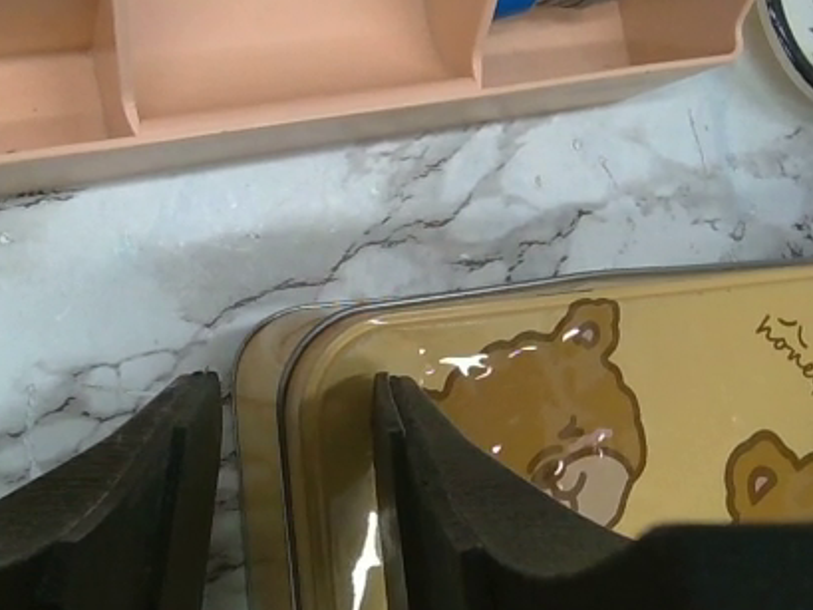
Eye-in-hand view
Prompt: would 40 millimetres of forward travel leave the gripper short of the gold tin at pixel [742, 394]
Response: No

